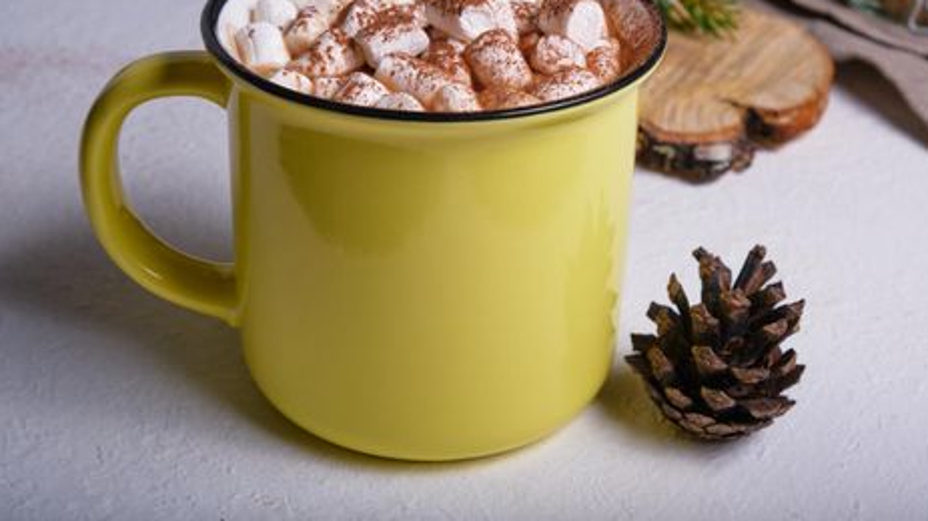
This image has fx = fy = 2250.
Quick check: width of the pine cone seen at 722,351 (m)? Digits only.
0.035

Which is farther out, the round wood slice seen at 732,97 or the hot cocoa drink seen at 437,39?
round wood slice

Tell me how far into the scene the pine cone seen at 722,351 sits, measured from the camera. Use m. Digits only.
0.448

